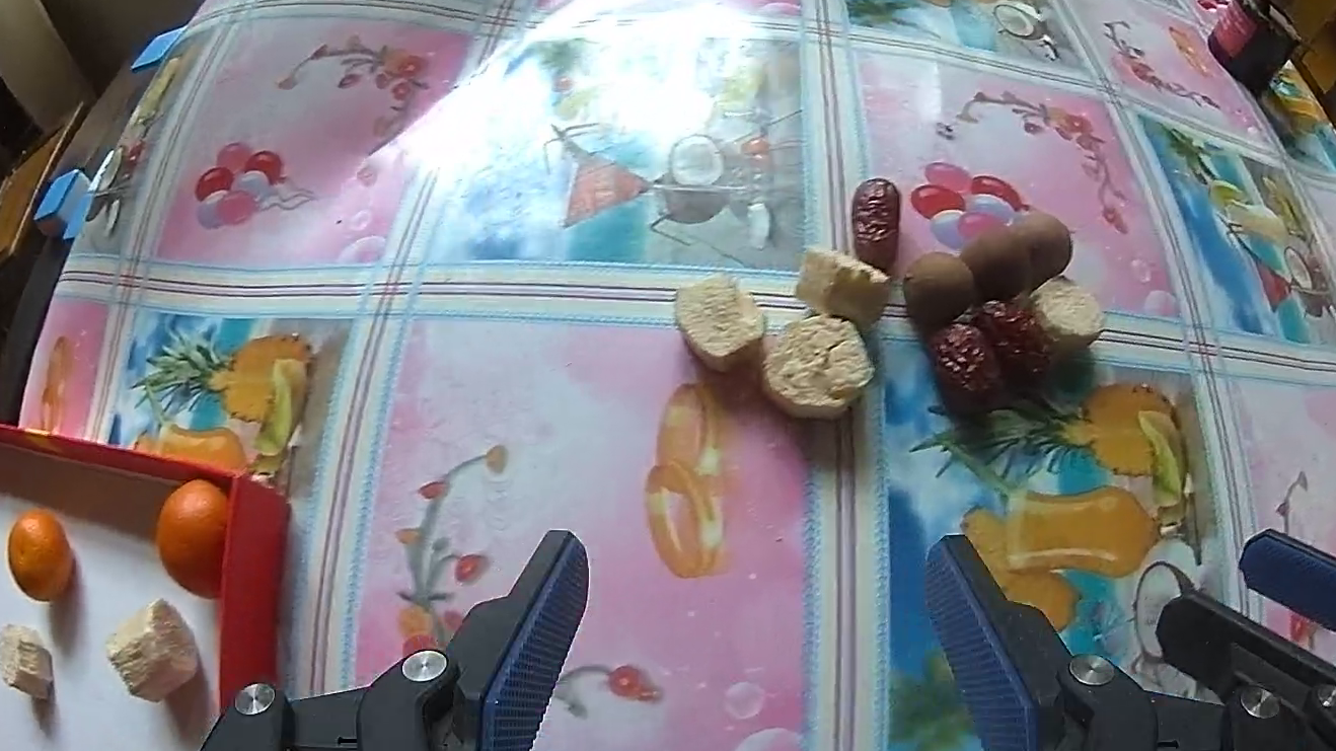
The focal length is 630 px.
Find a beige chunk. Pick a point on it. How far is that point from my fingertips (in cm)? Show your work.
Where the fingertips would meet: at (753, 558), depth ≈ 13.1 cm
Beige chunk: at (815, 367), depth ≈ 16.6 cm
Ahead = object depth - fingertip depth = 16.6 - 13.1 = 3.5 cm
Right of the fingertips ≈ 1.6 cm
Down from the fingertips ≈ -4.2 cm
Distance = √(ahead² + right² + down²) = √(3.5² + 1.6² + (-4.2)²) = 5.7 cm
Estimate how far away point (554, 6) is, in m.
0.242
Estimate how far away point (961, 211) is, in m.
0.210
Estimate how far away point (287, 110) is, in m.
0.193
